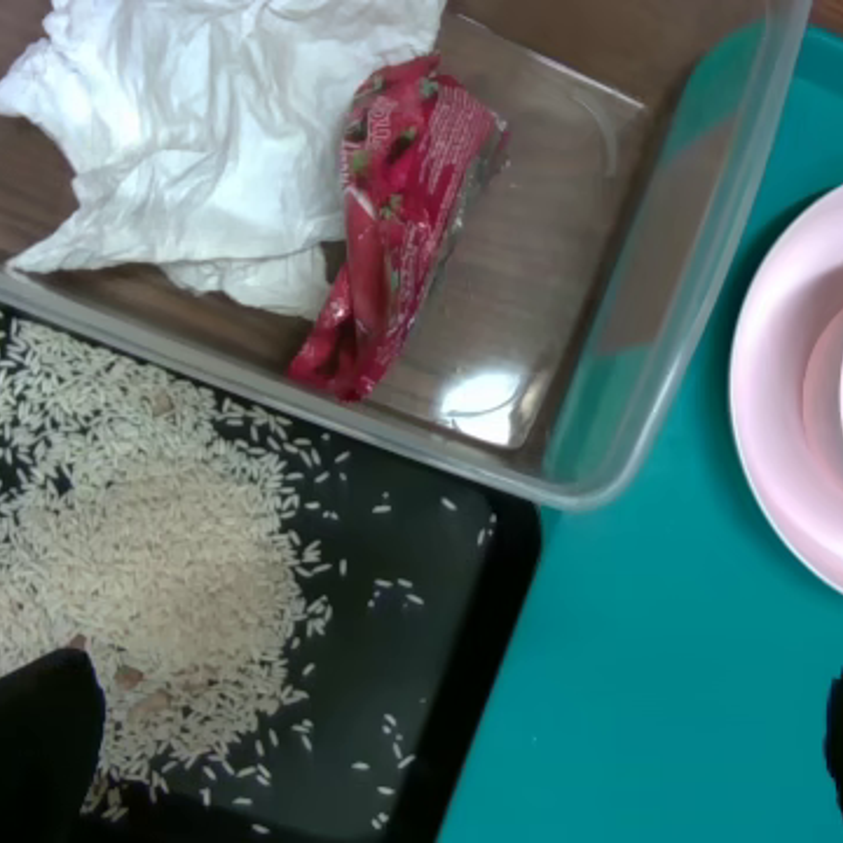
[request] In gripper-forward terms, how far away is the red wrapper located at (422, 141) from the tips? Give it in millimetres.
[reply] About 207 mm.
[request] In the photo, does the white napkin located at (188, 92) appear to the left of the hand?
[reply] Yep.
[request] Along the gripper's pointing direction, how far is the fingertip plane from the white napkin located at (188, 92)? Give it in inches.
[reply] Still 8.4 in.
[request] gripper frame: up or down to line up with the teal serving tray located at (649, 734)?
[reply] Move the gripper down.
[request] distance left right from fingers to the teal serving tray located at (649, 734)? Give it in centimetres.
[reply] Just about 7.5 cm right.
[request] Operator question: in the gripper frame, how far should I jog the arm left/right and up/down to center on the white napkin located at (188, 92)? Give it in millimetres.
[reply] Move 96 mm left and 60 mm up.
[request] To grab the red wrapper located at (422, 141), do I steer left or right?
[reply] For the red wrapper located at (422, 141), it's left.
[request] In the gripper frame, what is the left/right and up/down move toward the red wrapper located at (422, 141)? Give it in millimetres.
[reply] It's 16 mm left and 44 mm up.
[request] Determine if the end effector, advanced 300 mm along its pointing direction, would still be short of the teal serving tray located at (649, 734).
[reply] Nope.
